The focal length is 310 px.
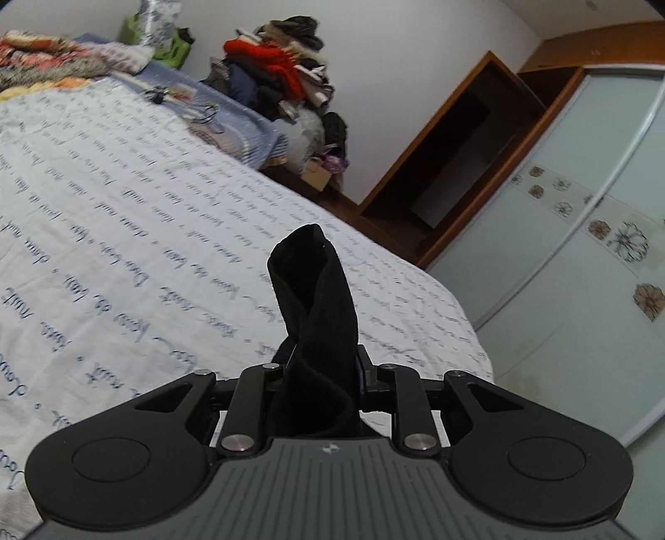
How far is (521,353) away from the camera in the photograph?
0.899m

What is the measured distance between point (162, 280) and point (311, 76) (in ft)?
7.220

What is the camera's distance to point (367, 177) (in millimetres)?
2857

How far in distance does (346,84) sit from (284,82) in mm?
758

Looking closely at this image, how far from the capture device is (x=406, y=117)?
250.7 cm

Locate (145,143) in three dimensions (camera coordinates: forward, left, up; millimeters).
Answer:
(535, 391, 286)

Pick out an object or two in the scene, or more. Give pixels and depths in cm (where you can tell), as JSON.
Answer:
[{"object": "pants", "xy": [314, 308]}, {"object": "white script-print cover", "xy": [146, 233], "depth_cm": 37.2}, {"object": "sliding wardrobe door", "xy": [582, 249], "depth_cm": 84.7}, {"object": "wooden shelf", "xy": [602, 45]}]

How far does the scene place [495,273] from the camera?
128.5 centimetres

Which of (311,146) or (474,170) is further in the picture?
(474,170)

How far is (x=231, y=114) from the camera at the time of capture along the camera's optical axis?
1.165 m

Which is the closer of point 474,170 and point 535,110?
point 535,110

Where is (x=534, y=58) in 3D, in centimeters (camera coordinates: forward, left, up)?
(187.0, -190.7, 204.3)

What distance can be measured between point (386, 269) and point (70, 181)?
0.705 meters

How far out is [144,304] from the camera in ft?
0.976

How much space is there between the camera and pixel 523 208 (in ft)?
4.342

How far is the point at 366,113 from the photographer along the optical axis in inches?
98.85

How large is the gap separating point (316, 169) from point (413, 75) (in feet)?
4.165

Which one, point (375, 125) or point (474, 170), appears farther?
point (474, 170)
